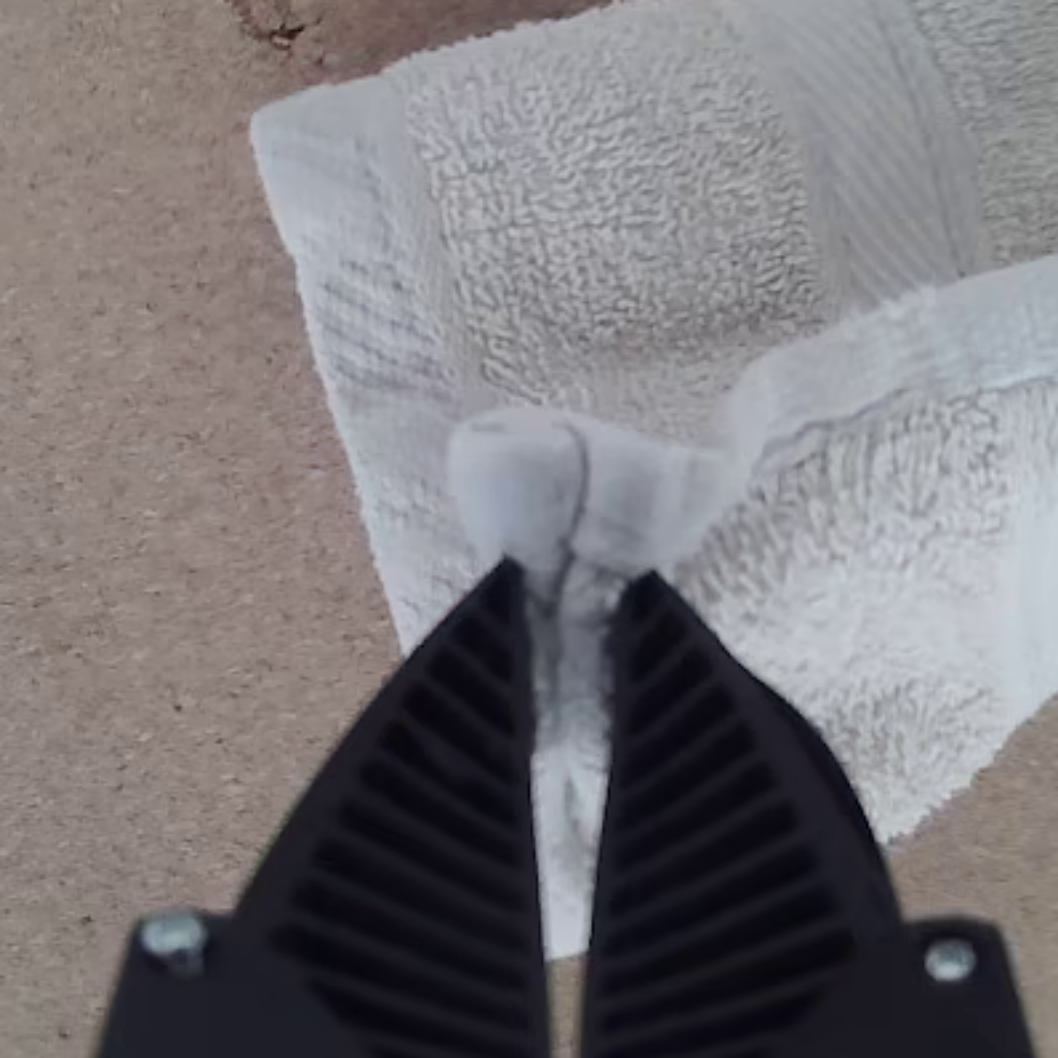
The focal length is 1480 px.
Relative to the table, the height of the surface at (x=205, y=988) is 13 cm.
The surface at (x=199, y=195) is 0 cm above the table.
